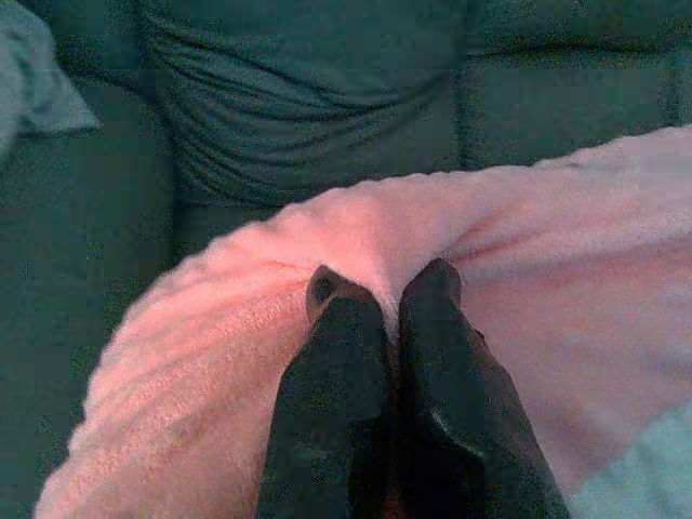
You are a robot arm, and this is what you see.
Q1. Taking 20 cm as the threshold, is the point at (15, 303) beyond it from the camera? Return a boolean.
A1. true

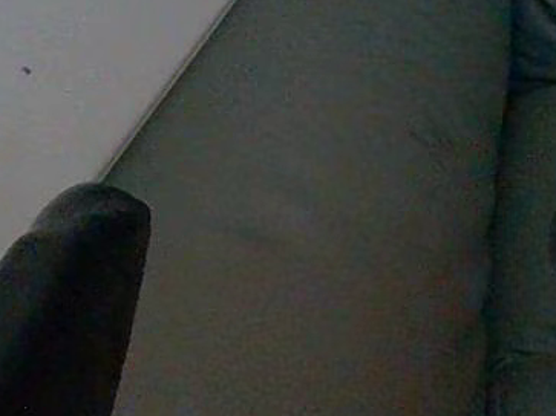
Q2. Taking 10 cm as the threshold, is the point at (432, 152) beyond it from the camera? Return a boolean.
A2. true

